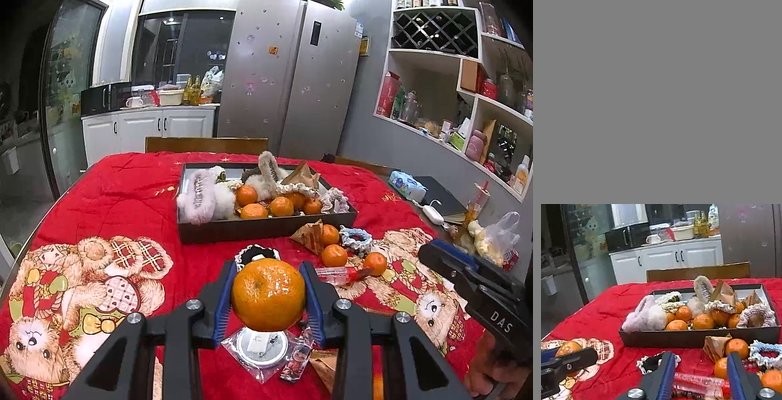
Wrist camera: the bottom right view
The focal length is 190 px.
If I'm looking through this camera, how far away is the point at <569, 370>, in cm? 16.4
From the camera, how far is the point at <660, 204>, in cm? 221.2
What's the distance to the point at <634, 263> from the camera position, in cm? 214.6
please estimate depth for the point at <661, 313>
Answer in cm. 40.1
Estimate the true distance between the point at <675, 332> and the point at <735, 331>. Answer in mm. 109
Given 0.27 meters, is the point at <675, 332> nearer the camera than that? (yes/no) no
